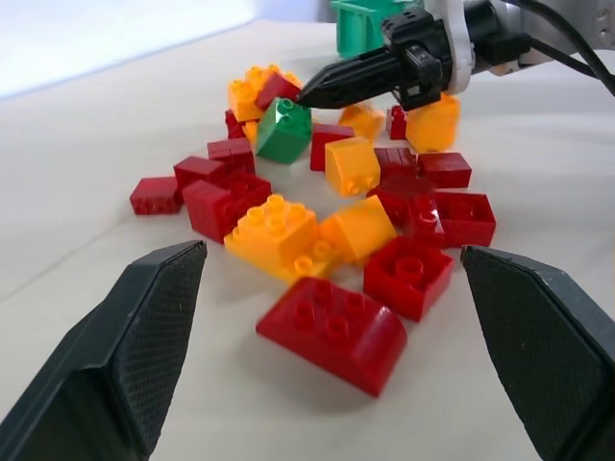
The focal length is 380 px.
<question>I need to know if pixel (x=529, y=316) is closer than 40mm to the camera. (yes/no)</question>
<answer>No.</answer>
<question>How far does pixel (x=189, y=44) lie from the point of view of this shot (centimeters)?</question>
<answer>69.7cm.</answer>
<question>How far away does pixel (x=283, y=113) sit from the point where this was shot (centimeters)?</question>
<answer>26.9cm.</answer>
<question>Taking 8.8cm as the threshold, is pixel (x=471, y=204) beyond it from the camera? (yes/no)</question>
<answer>Yes.</answer>
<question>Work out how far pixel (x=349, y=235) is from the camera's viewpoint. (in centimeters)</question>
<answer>18.8cm.</answer>
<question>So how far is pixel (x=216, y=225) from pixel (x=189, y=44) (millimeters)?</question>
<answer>623mm.</answer>
